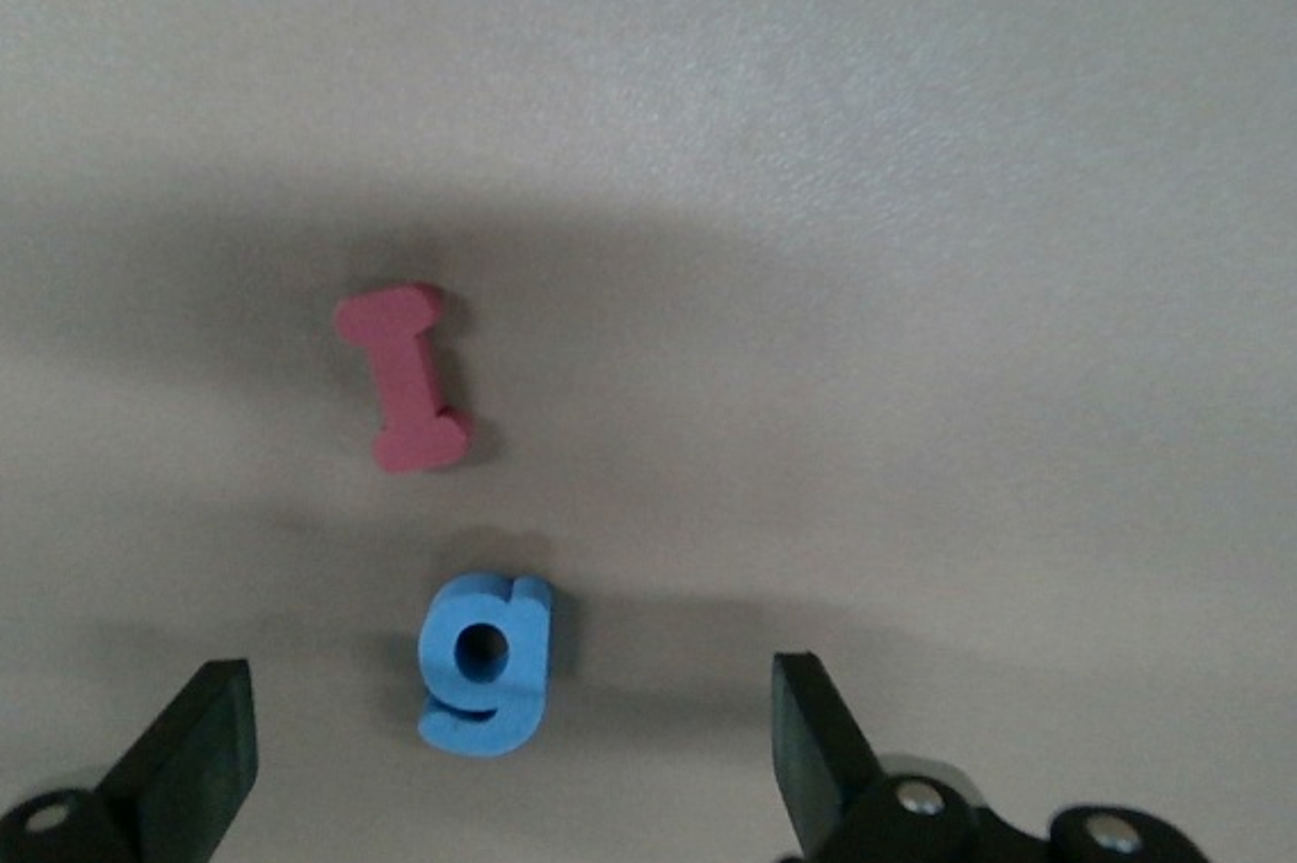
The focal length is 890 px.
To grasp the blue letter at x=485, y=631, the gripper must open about 0.02 metres.
